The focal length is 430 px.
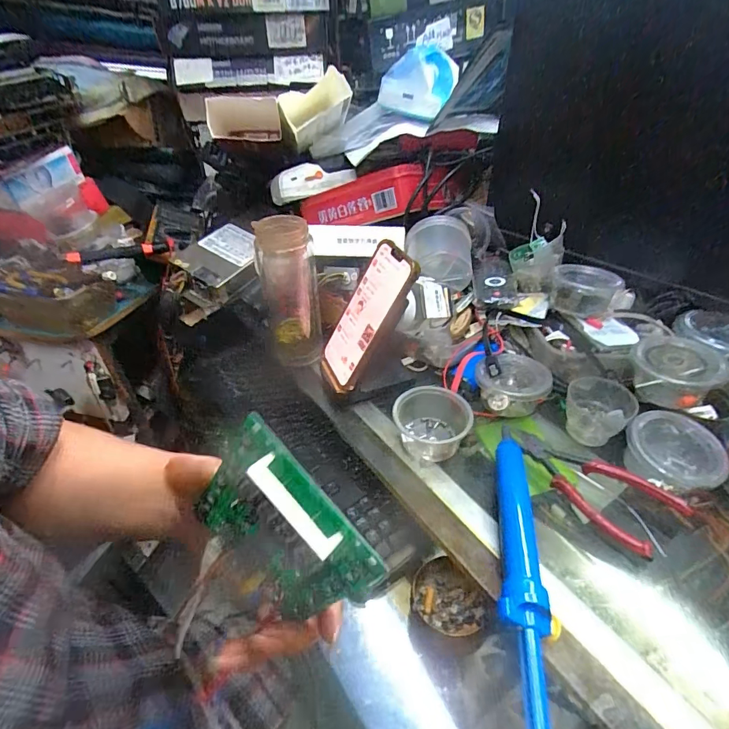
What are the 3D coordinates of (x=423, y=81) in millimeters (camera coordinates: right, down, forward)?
(74, -355, 541)

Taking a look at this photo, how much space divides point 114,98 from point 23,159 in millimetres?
195

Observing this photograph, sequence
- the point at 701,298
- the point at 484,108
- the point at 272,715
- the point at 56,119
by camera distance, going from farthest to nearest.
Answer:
the point at 56,119
the point at 484,108
the point at 701,298
the point at 272,715

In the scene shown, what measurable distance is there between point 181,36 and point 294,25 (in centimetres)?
19.2

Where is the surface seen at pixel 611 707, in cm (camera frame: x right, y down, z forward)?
(16.0, 22.2, 28.0)

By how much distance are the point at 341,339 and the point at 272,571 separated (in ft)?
0.984

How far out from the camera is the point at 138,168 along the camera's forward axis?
83.5 cm

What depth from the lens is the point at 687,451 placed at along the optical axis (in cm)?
39.9

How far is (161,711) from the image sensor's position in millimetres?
303

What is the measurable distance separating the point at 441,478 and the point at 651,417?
20.7cm

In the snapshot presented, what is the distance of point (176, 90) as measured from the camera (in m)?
0.742

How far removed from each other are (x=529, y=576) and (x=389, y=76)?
57.8 centimetres

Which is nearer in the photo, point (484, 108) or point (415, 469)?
point (415, 469)

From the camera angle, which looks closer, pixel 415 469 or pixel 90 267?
pixel 415 469

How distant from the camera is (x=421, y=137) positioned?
56.4 centimetres

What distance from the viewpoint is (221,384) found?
69.8 cm

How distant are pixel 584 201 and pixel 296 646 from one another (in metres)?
0.639

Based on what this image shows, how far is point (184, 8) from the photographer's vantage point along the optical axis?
2.120 feet

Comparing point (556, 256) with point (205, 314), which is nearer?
point (556, 256)

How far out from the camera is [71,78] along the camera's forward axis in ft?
2.178

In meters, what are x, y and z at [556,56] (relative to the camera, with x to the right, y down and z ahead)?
(0.233, -0.373, 0.523)

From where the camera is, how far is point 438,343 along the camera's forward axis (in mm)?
514

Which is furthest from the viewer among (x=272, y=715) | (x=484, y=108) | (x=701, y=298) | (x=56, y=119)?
(x=56, y=119)
